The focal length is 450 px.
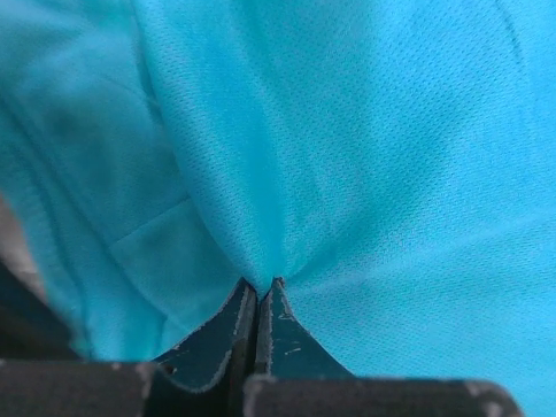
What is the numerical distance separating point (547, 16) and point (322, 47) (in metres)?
0.080

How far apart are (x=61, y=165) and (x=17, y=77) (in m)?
0.033

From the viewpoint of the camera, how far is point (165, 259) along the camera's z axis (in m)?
0.172

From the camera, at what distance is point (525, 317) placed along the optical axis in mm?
173

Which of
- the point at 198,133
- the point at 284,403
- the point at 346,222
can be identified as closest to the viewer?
the point at 284,403

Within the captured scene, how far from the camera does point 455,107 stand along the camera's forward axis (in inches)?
6.13

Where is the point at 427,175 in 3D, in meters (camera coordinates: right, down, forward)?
(0.052, -0.011, 0.156)

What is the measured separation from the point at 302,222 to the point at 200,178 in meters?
0.038

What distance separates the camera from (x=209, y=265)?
171 mm

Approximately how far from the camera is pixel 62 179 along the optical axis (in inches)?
6.55

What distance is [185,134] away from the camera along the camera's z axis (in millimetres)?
137

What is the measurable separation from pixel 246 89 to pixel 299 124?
21 millimetres

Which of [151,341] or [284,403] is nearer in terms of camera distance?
[284,403]

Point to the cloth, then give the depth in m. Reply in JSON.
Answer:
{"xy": [396, 164], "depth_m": 0.155}

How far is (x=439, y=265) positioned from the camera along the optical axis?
0.164 metres

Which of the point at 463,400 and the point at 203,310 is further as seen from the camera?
the point at 203,310

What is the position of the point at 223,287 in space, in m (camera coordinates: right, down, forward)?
(-0.021, 0.031, 0.171)

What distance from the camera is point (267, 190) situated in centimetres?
14.6
